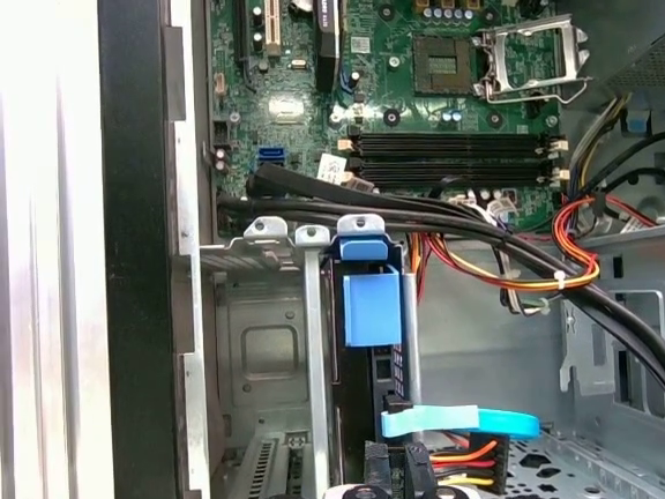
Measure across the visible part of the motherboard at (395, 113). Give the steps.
Actual span ≈ 24.3 cm
Opposite edges: (211, 113), (558, 113)
Apparent span = 558 - 211 = 347 px
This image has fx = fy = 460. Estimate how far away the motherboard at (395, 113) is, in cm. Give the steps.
Distance = focal length * actual span / apparent span = 460 * 24.3 / 347 = 32.2 cm
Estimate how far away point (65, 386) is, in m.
0.29
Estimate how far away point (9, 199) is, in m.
0.29
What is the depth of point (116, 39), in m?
0.14
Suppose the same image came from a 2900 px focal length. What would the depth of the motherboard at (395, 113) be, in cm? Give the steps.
Distance = focal length * actual span / apparent span = 2900 * 24.3 / 347 = 203.1 cm
